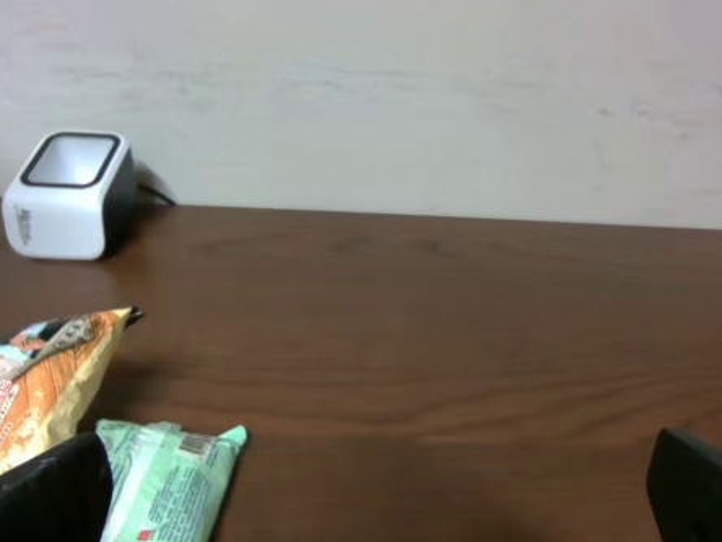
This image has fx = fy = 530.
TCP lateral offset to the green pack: Left: 10 cm
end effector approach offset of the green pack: 11 cm
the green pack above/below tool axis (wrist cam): Down: 12 cm
